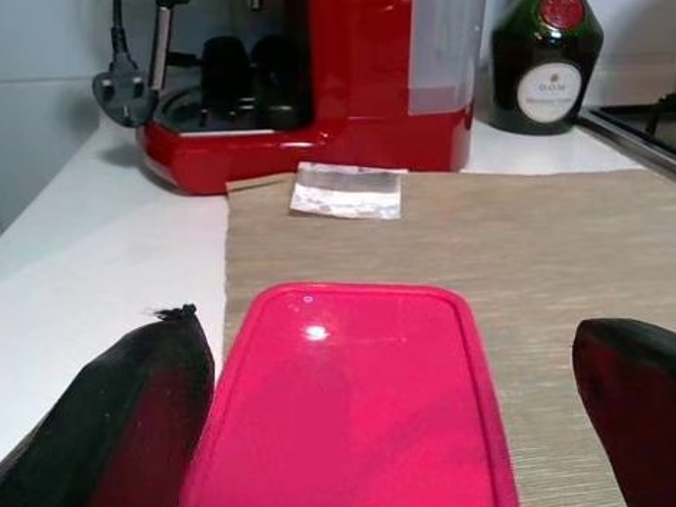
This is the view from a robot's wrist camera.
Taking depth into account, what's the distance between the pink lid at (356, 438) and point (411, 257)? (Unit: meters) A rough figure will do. It's about 0.22 m.
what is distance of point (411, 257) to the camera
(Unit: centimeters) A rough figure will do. 34 cm.
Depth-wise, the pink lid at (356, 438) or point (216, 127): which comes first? The nearer one is the pink lid at (356, 438).
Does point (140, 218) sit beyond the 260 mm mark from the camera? Yes
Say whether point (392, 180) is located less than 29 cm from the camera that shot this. No
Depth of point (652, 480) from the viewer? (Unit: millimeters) Somewhere near 78 mm.
